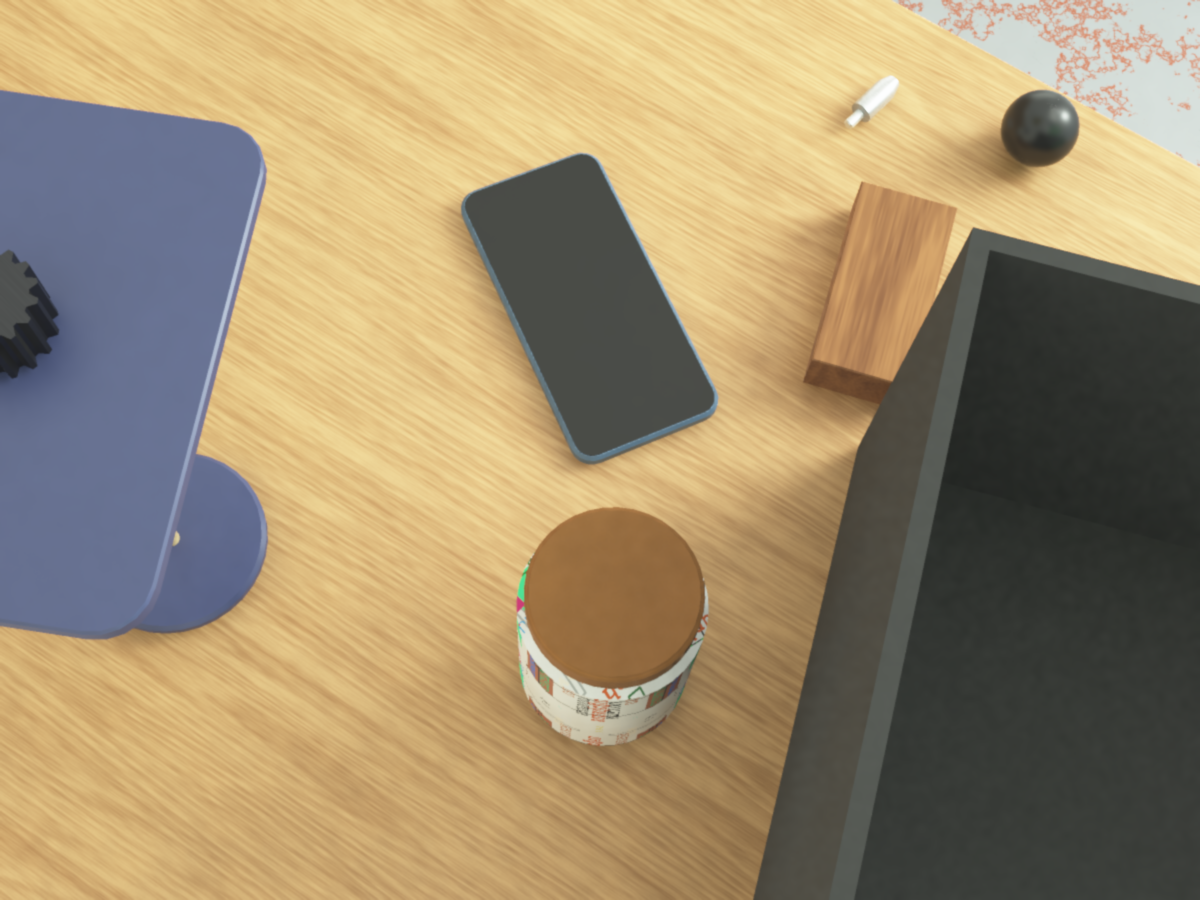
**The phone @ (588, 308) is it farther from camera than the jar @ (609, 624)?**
Yes.

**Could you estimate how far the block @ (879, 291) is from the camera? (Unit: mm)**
Roughly 767 mm.

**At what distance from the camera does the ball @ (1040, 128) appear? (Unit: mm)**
Roughly 795 mm.

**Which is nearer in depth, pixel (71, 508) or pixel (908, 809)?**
Pixel (71, 508).

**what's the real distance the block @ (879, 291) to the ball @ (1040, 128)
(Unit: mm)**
Roughly 125 mm.

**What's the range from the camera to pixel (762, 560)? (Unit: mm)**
Roughly 745 mm.

